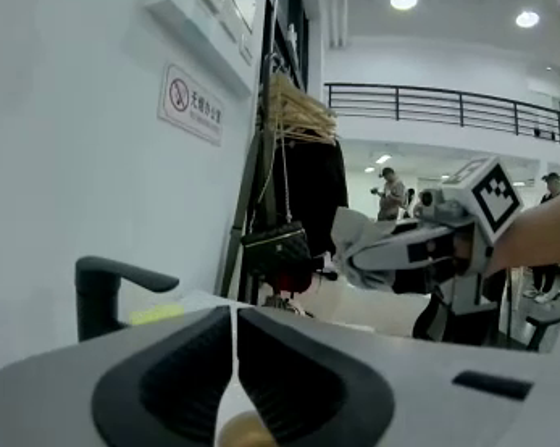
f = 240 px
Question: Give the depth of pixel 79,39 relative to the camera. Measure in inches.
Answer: 7.1 in from the camera.

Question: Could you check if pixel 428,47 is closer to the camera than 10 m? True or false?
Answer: true

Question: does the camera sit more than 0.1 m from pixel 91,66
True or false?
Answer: true

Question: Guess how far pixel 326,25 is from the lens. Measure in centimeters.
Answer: Estimated at 440.4 cm.

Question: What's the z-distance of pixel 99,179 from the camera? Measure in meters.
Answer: That's 0.267 m.

